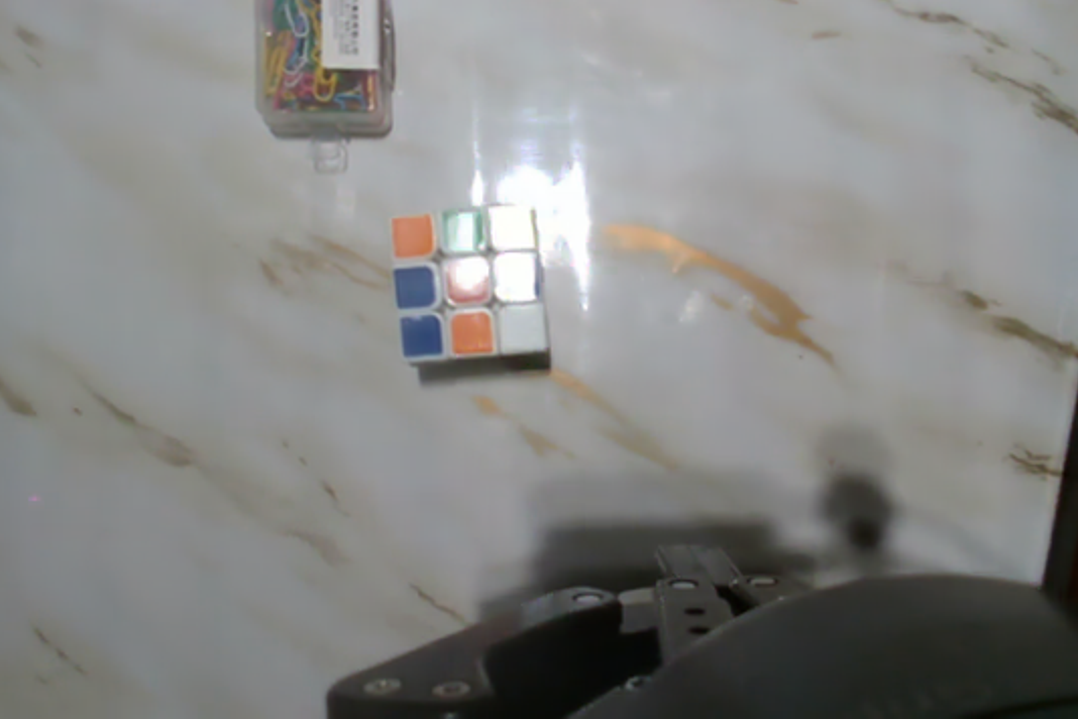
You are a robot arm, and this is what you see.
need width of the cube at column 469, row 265 5.5cm.
